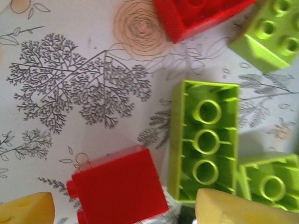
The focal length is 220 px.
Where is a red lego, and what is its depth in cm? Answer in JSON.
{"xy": [118, 190], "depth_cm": 10.2}
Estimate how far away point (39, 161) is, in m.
0.131
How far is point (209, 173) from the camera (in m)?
0.118
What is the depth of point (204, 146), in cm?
12.0
